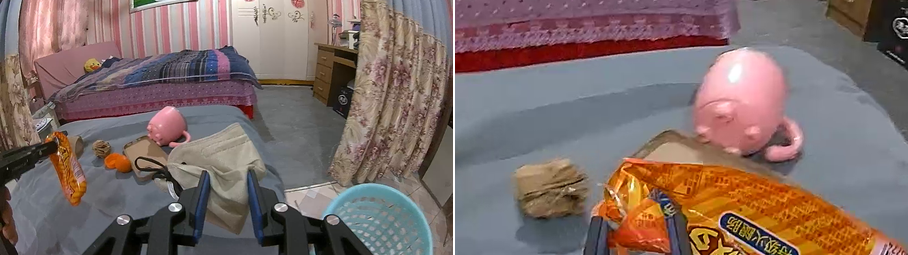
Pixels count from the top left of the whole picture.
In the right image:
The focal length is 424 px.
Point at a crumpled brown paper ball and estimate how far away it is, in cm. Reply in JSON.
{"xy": [551, 189], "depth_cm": 27.3}
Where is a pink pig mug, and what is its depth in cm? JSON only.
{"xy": [746, 108], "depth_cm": 32.1}
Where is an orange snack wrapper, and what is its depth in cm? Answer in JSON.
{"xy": [781, 245], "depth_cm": 12.1}
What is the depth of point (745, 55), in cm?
34.6
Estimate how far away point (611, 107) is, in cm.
38.4
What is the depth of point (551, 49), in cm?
119.9
